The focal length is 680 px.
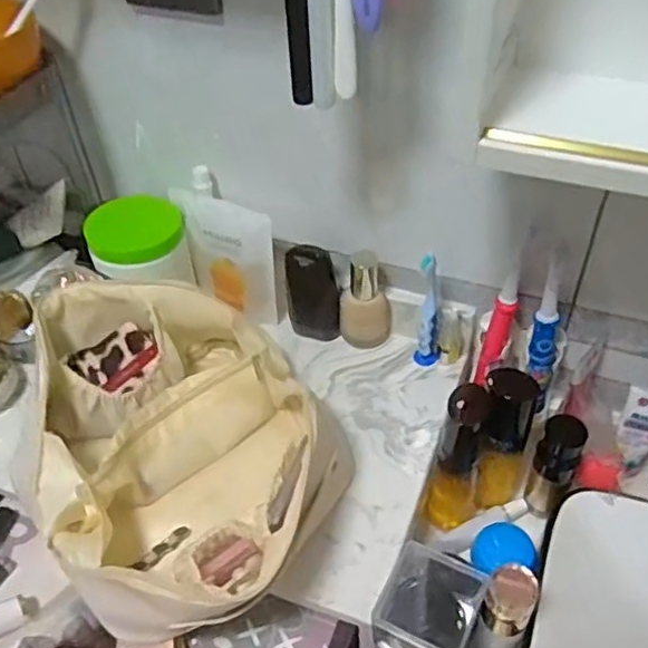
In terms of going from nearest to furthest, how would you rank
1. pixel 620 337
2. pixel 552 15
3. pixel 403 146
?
pixel 552 15 → pixel 403 146 → pixel 620 337

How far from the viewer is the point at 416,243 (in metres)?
0.629

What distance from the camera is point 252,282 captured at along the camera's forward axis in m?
0.673

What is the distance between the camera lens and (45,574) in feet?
1.919

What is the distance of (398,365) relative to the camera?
671 millimetres

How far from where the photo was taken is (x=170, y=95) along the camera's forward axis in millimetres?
613

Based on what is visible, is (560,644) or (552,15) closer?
(552,15)

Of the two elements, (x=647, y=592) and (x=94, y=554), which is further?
(x=647, y=592)

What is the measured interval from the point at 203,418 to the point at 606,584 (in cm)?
40.0

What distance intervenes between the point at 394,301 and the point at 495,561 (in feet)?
0.853

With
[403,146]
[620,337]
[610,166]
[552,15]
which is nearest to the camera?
[610,166]

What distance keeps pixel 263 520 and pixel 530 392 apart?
24.8cm

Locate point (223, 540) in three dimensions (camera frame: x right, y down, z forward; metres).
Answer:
(-0.070, 0.151, 0.475)

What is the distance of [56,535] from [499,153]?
425 mm

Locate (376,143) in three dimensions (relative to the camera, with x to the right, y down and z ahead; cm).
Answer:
(4.4, -15.1, 57.2)

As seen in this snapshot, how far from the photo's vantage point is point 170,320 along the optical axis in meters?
0.623

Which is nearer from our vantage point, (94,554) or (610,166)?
(610,166)

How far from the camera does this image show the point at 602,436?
0.640m

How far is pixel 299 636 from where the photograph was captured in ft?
1.726

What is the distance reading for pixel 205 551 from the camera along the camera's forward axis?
47.2 cm

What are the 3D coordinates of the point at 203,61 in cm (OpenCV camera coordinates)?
(-10.0, -21.9, 58.1)

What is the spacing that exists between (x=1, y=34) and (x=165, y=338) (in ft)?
0.914

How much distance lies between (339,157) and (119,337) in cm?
25.4
